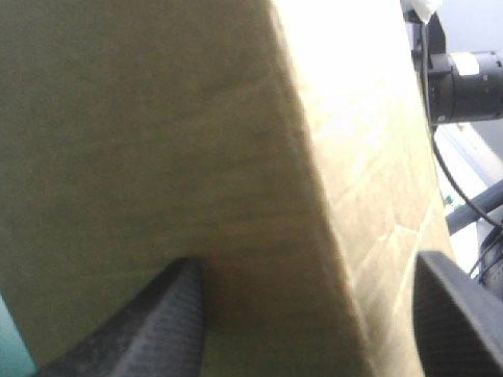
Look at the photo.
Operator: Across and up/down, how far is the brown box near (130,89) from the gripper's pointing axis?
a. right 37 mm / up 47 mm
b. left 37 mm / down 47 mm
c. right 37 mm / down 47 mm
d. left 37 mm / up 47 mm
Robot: d
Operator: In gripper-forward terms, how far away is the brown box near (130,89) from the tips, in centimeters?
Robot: 0.5 cm
